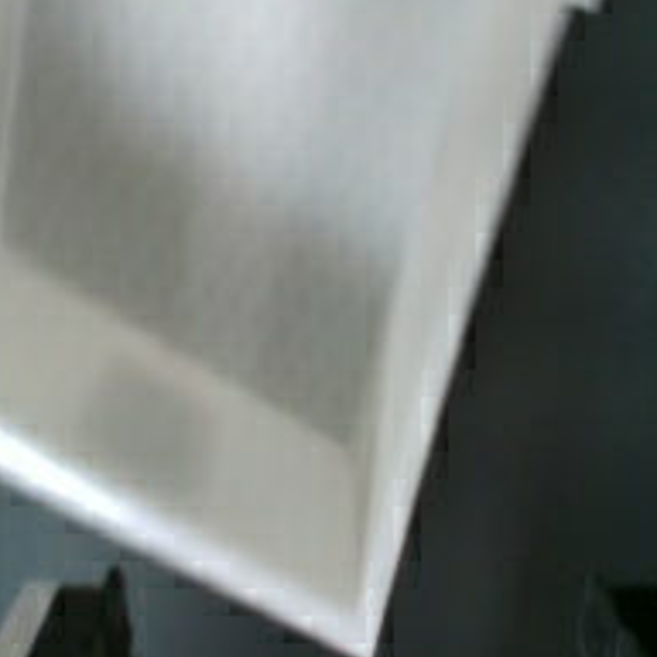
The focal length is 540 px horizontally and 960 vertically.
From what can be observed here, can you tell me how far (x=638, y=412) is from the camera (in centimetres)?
14.9

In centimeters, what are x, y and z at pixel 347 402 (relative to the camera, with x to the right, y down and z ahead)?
(0.5, 1.1, 14.9)

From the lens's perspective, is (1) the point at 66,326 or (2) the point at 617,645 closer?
(2) the point at 617,645

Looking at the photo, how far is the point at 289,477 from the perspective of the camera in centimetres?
14.2

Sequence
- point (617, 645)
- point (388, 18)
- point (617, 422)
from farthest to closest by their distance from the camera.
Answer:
point (617, 422)
point (388, 18)
point (617, 645)

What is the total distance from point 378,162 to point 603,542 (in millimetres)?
91

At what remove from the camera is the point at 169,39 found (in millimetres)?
130

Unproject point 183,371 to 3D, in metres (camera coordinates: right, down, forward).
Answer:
(-0.039, 0.007, 0.145)

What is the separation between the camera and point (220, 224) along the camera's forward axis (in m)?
0.139

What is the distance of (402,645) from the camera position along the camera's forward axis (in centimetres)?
16.3

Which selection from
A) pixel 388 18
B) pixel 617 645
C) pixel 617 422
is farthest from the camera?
pixel 617 422

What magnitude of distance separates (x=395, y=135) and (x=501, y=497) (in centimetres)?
6.6

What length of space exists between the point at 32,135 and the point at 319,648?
11.2cm

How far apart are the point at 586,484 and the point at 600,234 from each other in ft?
0.134

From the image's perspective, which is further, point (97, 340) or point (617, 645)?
point (97, 340)

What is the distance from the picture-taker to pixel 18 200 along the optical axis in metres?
0.137

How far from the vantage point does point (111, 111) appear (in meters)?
0.133

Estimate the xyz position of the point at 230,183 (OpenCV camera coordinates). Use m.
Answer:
(-0.025, -0.021, 0.137)

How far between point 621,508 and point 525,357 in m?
0.040

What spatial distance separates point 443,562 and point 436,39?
0.082 metres

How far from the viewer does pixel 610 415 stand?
14.9 cm

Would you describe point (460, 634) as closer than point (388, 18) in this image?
No

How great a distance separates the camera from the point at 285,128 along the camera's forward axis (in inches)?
5.27
